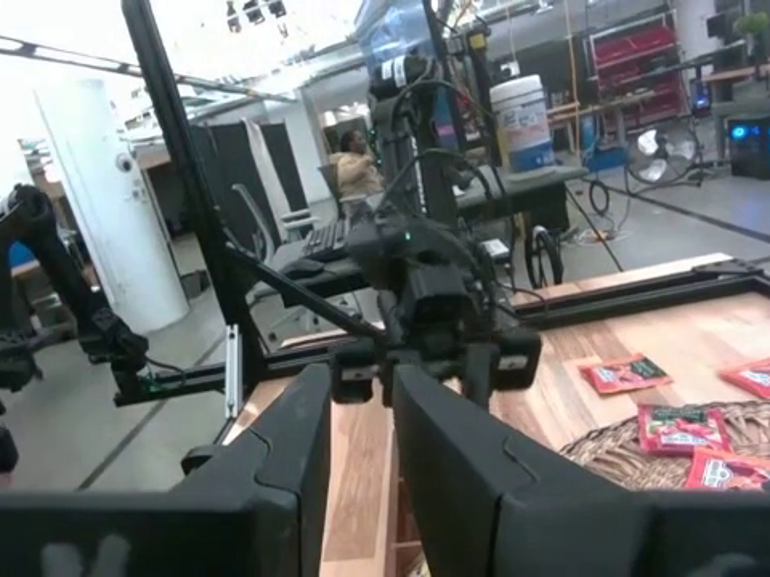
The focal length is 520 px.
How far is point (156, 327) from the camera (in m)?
4.240
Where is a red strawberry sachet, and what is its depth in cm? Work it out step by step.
Pixel: (632, 374)
Endpoints: (590, 382), (660, 367)
Size in pixels = √((660 − 590)² + (382 − 367)²) = 72 px
Physical size ≈ 7.9 cm
Distance from the camera = focal length × physical size / size in pixels = 520 × 7.9 / 72 = 57.1 cm
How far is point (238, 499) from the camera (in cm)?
3.6
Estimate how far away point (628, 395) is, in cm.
55.1
